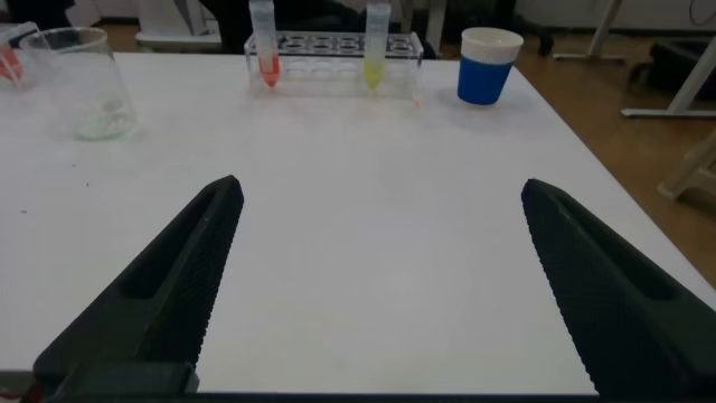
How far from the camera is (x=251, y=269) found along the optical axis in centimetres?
34.0

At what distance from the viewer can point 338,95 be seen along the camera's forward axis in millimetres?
647

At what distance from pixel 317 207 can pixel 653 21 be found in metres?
4.227

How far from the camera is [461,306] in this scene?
1.029 ft

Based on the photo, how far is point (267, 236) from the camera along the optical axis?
374 mm

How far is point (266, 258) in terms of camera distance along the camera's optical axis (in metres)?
0.350

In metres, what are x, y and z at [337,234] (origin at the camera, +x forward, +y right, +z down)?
(0.378, -0.018, 0.030)

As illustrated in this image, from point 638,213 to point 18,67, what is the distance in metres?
0.851

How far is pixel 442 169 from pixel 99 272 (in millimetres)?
395

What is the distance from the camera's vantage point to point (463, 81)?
0.629 m

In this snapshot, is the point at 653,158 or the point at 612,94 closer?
the point at 653,158

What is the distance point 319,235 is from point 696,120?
3012 mm

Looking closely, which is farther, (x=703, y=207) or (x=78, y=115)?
(x=703, y=207)

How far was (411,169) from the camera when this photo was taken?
1.561ft

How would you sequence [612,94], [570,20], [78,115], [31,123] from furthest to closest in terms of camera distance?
[570,20] → [612,94] → [31,123] → [78,115]

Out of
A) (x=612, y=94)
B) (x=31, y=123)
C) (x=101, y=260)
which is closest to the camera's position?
(x=101, y=260)

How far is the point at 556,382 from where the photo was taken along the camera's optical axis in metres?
0.264

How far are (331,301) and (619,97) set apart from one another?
3.063m

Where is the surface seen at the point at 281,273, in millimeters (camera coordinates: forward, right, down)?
(336, -68, 63)

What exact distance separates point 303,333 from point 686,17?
4.499 m

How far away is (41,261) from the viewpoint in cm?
33.8

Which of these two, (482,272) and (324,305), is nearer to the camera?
(324,305)

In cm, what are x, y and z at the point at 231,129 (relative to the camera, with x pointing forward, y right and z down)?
(54.8, -18.7, -11.5)
